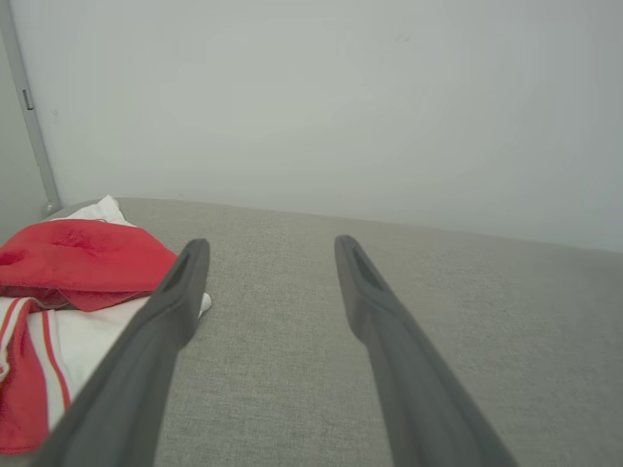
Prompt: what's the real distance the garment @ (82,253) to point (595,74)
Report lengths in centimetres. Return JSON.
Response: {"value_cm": 78.3}

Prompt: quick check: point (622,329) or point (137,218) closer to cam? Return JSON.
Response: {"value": "point (622,329)"}

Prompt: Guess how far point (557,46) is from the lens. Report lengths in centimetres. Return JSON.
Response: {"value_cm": 51.9}

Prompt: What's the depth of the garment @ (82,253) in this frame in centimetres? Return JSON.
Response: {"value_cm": 25.9}

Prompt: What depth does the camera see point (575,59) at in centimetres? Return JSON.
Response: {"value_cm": 52.9}

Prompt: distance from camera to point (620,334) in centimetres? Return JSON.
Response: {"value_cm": 31.5}

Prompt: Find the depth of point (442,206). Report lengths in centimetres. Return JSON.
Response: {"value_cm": 65.4}

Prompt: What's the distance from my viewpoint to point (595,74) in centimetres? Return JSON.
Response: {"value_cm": 54.0}

